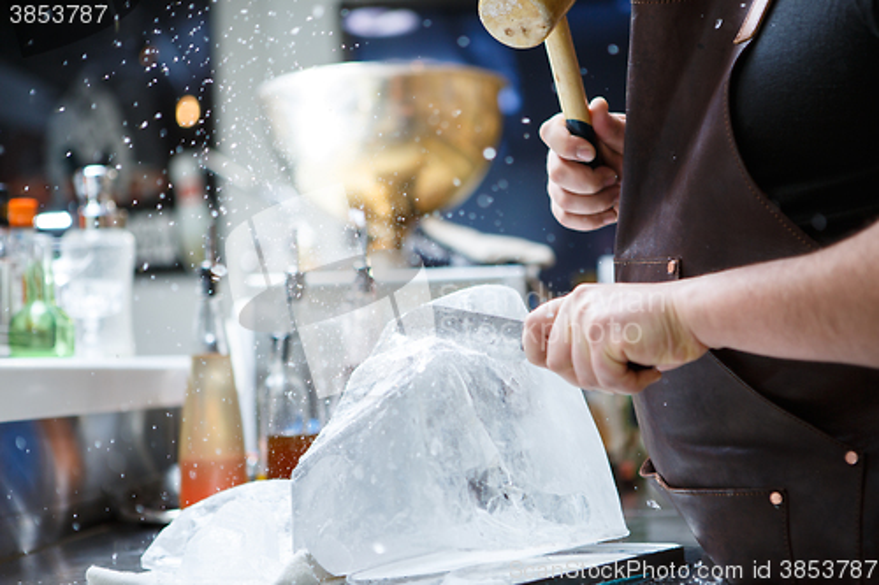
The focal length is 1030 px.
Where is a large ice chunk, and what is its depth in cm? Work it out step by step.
Pixel: (454, 459)
Edges: (292, 483), (595, 434)
Span in the image = sqrt((595 - 292)**2 + (483 - 434)**2) = 307 px
Actual span ~ 25.4 cm
Distance from the camera = focal length * actual span / span in the image = 1030 * 25.4 / 307 = 85.2 cm
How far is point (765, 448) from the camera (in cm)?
79.3
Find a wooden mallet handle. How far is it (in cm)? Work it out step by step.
Pixel: (570, 85)
Edges: (556, 25), (593, 167)
Span in the image = sqrt((593 - 556)**2 + (167 - 25)**2) = 147 px
Actual span ~ 13.5 cm
Distance from the camera = focal length * actual span / span in the image = 1030 * 13.5 / 147 = 94.6 cm
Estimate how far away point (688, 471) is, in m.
0.841
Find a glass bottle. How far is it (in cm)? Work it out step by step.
Pixel: (210, 404)
Edges: (208, 496), (211, 260)
Span in the image = sqrt((211 - 208)**2 + (496 - 260)**2) = 236 px
Actual span ~ 27.5 cm
Distance from the camera = focal length * actual span / span in the image = 1030 * 27.5 / 236 = 120.0 cm
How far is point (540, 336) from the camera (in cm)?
80.7
